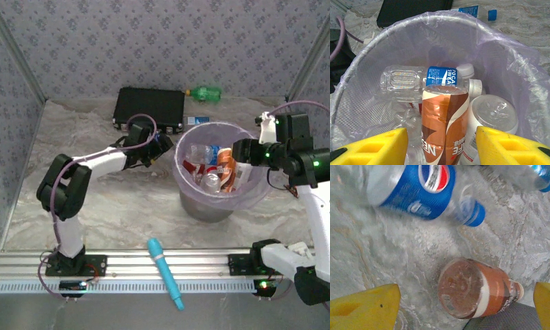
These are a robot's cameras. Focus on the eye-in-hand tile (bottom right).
Measured left/right from the fingertips, the brown plastic bottle near (474,289) sits 0.8 cm to the right.
The approach-axis offset between the TCP and the brown plastic bottle near (474,289) is 4.0 cm.
